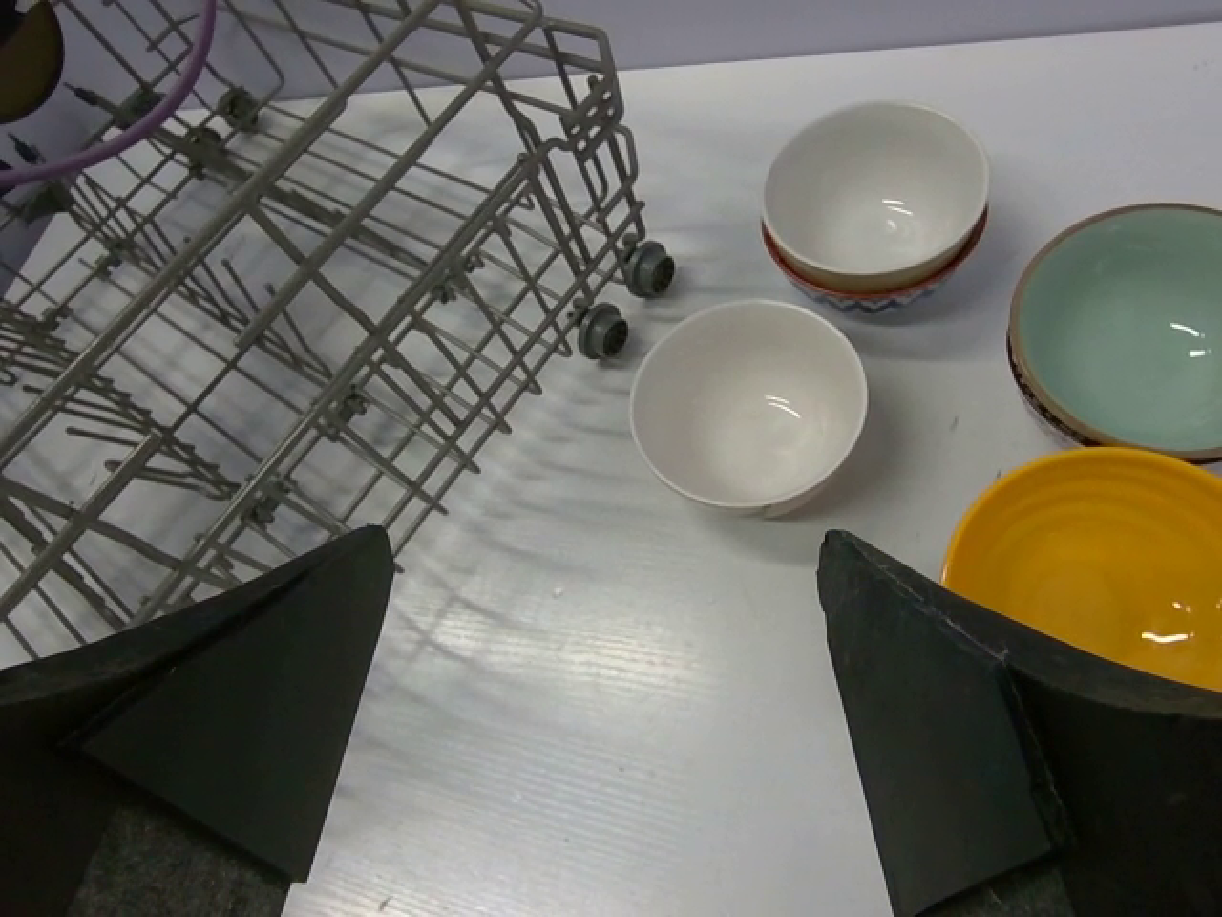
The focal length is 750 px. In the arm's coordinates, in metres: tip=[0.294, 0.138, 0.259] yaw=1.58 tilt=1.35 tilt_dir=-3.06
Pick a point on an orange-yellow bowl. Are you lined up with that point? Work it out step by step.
Orange-yellow bowl: at (1093, 545)
Spot straight below the gripper: (760, 713)
Error right in the image: about 0.149 m
Error up in the image: about 0.055 m
Image right, in the arm's axes = (cos(yaw), sin(yaw)) = (cos(1.58), sin(1.58)) = (-0.009, 1.000)
Image up, in the arm's axes = (-sin(yaw), cos(yaw)) = (-1.000, -0.009)
Move = error right * image right + error up * image up = 0.149 * (-0.009, 1.000) + 0.055 * (-1.000, -0.009) = (-0.056, 0.149) m
Target = tip + move = (0.294, 0.138) + (-0.056, 0.149) = (0.238, 0.287) m
Length of the move = sqrt((-0.056)^2 + 0.149^2) = 0.159 m
Lined up (within 0.02 m)? 0.159 >= 0.02, so no
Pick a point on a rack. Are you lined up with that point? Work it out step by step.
Rack: at (319, 249)
Spot straight below the gripper: (760, 713)
Error right in the image: about -0.132 m
Error up in the image: about 0.146 m
Image right, in the arm's axes = (cos(yaw), sin(yaw)) = (cos(1.58), sin(1.58)) = (-0.009, 1.000)
Image up, in the arm's axes = (-sin(yaw), cos(yaw)) = (-1.000, -0.009)
Move = error right * image right + error up * image up = -0.132 * (-0.009, 1.000) + 0.146 * (-1.000, -0.009) = (-0.145, -0.133) m
Target = tip + move = (0.294, 0.138) + (-0.145, -0.133) = (0.149, 0.005) m
Length of the move = sqrt((-0.145)^2 + (-0.133)^2) = 0.197 m
Lined up (within 0.02 m)? 0.197 >= 0.02, so no
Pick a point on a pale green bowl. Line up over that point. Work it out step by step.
Pale green bowl: at (1117, 304)
Spot straight below the gripper: (760, 713)
Error right in the image: about 0.187 m
Error up in the image: about 0.171 m
Image right, in the arm's axes = (cos(yaw), sin(yaw)) = (cos(1.58), sin(1.58)) = (-0.009, 1.000)
Image up, in the arm's axes = (-sin(yaw), cos(yaw)) = (-1.000, -0.009)
Move = error right * image right + error up * image up = 0.187 * (-0.009, 1.000) + 0.171 * (-1.000, -0.009) = (-0.173, 0.185) m
Target = tip + move = (0.294, 0.138) + (-0.173, 0.185) = (0.121, 0.323) m
Length of the move = sqrt((-0.173)^2 + 0.185^2) = 0.253 m
Lined up before moving (within 0.02 m)? 0.253 >= 0.02, so no
